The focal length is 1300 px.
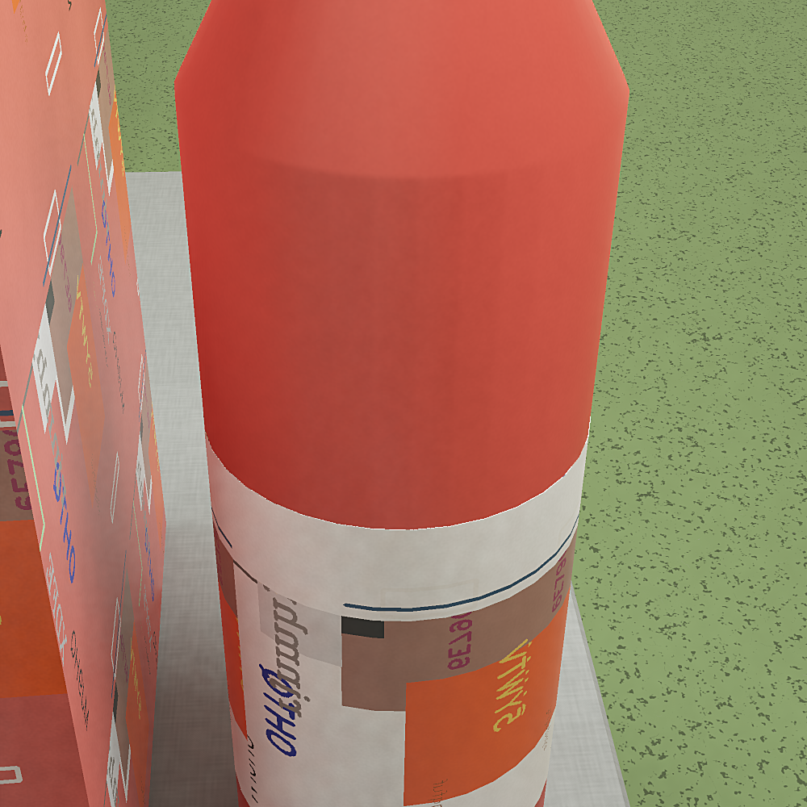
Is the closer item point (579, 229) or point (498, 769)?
point (579, 229)

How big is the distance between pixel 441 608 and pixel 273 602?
3.8cm

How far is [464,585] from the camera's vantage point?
0.28 metres

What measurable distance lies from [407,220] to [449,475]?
57mm

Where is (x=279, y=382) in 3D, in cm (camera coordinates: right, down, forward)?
(-2.4, -0.4, 25.0)

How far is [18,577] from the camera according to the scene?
24.1cm

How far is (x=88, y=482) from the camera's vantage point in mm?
303

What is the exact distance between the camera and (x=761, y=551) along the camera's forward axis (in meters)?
1.56

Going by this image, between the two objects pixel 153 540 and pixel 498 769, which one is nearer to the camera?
pixel 498 769

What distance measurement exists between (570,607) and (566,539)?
179 millimetres

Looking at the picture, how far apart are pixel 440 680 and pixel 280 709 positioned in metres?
0.04

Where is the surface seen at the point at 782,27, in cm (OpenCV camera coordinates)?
(89.6, -89.1, 308.5)

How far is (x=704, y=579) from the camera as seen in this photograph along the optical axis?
1.51m

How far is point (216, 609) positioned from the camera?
463 mm

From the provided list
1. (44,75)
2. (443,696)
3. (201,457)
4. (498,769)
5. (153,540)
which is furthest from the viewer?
(201,457)

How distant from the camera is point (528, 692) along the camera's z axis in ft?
1.02

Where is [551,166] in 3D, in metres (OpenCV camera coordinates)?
(0.026, -0.041, 0.226)

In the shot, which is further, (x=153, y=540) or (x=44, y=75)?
(x=153, y=540)

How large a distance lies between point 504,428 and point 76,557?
0.10 metres

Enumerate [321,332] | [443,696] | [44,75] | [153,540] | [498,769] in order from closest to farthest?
[321,332] < [44,75] < [443,696] < [498,769] < [153,540]

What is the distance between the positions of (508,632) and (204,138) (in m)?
0.13

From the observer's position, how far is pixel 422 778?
0.31 metres

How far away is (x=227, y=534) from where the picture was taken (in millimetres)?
291
